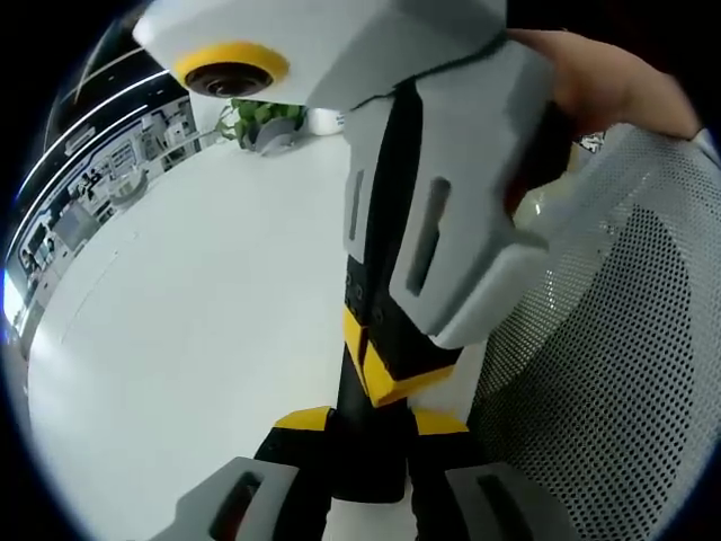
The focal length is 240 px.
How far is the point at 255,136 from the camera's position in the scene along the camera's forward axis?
46.2cm

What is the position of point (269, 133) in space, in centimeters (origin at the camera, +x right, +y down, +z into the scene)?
(-22.8, -34.7, 40.6)

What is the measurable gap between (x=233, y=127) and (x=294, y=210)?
1.519 feet

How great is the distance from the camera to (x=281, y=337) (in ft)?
0.512

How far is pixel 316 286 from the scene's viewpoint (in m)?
0.186

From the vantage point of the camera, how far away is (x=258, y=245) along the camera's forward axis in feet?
0.734

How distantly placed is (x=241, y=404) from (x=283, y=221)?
0.649 ft

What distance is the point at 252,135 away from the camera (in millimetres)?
458

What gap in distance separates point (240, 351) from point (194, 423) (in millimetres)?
67

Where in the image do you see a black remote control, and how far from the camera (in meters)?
[363, 467], 0.082 meters

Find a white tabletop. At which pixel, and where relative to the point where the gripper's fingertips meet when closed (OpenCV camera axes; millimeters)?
(192, 304), offset (-165, -37, 50)

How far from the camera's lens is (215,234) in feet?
0.796

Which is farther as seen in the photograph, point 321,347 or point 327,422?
point 321,347

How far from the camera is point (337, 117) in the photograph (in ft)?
1.603

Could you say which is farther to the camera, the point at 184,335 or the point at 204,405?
the point at 184,335

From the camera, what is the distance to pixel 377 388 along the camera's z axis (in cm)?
7.9

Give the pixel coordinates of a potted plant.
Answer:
(266, 120)

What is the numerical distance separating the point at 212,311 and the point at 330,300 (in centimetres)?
10.6

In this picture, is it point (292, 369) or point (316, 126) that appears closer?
point (292, 369)

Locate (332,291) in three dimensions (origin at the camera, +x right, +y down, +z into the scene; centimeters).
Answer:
(-3.1, 0.1, 18.3)
